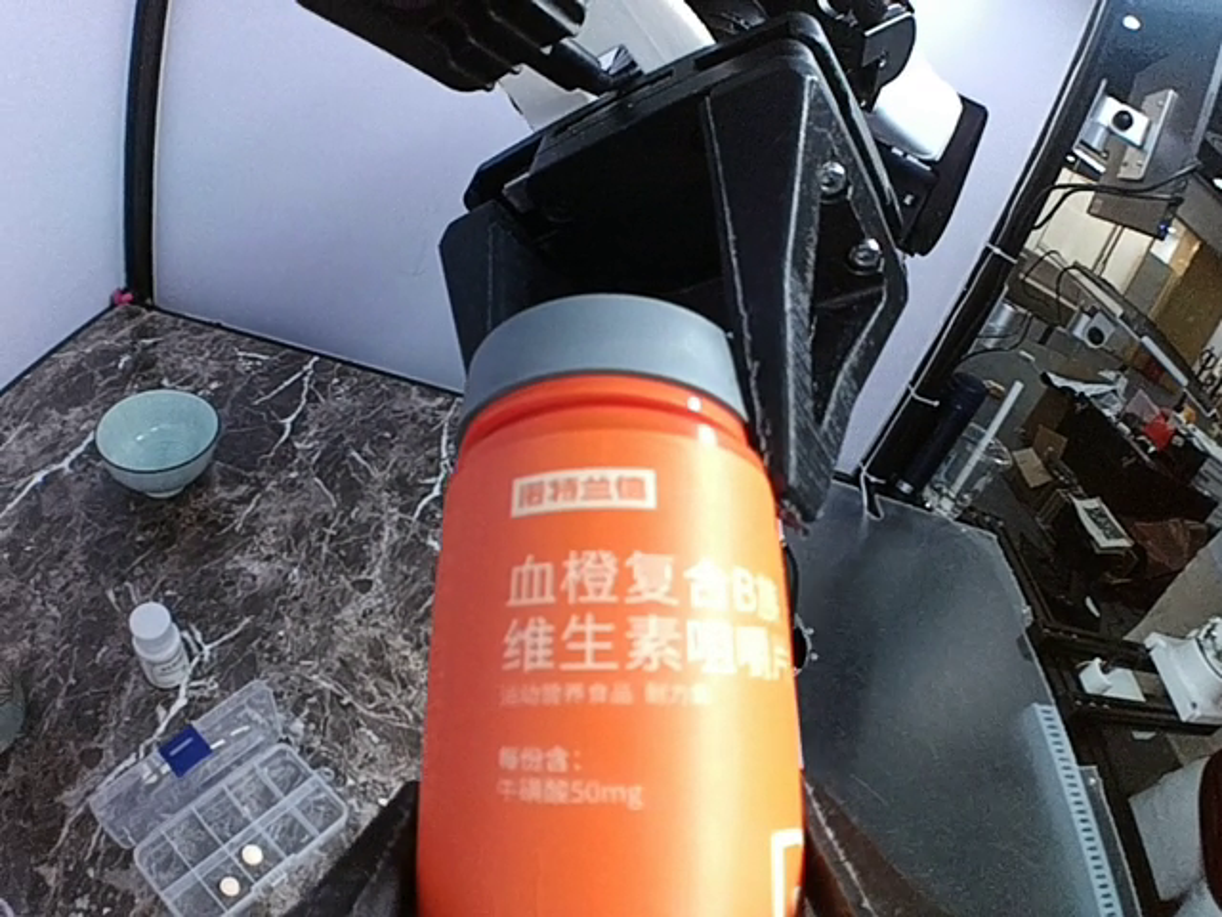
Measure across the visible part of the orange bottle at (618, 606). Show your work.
Physical span ≈ 4.6 cm
Edges: (436, 606), (787, 606)
Span in the image = 787 - 436 = 351 px
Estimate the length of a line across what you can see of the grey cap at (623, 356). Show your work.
Physical span ≈ 3.9 cm
Edges: (472, 361), (730, 354)
Span in the image = √((730 - 472)² + (361 - 354)²) = 258 px
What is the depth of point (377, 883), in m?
0.066
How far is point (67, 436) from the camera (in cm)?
48.3
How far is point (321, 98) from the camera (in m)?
0.602
